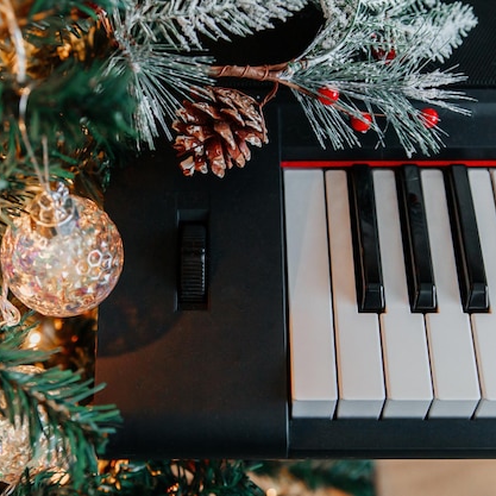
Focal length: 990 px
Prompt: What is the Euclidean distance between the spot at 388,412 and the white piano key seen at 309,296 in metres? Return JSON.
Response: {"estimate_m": 0.074}

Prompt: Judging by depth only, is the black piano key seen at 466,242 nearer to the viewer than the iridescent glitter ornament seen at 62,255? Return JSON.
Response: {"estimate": false}

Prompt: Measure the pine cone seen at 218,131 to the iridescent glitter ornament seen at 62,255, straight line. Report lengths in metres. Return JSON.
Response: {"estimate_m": 0.103}

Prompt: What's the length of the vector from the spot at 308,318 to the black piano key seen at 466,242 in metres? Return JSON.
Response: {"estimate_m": 0.100}

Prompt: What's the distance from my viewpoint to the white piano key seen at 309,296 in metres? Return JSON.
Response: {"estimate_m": 0.541}

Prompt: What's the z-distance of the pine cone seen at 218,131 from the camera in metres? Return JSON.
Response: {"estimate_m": 0.492}

